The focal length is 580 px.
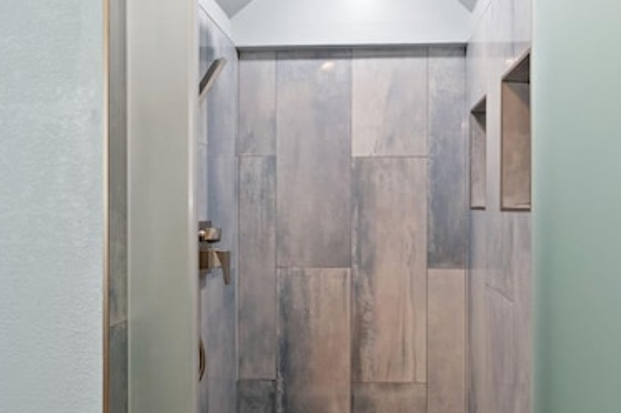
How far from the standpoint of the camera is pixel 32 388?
0.98 meters

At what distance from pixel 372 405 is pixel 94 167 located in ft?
6.00

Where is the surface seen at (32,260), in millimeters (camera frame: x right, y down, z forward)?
(-450, 89, 977)

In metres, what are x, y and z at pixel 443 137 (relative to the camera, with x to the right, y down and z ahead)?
(0.56, -0.29, 2.37)

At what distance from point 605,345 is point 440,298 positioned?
5.45 ft

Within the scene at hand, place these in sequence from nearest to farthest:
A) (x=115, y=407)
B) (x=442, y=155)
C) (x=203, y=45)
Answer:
(x=115, y=407)
(x=203, y=45)
(x=442, y=155)

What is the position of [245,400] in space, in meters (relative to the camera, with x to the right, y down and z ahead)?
(-0.27, 0.83, 2.48)

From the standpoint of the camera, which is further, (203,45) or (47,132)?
(203,45)

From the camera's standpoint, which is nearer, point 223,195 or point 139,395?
point 139,395

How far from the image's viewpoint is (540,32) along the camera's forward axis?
1015 mm

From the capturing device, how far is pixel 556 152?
93cm

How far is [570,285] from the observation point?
877 millimetres

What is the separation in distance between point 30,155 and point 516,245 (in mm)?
1121

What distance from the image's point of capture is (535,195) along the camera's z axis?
3.41 feet

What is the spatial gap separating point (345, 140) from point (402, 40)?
1.53 ft

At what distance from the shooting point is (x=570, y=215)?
0.87 m

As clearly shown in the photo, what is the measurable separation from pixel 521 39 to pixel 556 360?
0.81m

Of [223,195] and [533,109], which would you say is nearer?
[533,109]

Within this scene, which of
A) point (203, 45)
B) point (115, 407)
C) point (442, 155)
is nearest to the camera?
point (115, 407)

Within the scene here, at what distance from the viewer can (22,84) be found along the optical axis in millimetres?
978

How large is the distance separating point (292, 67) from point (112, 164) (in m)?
1.60

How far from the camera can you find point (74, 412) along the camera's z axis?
38.2 inches

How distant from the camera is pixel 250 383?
2.48 meters
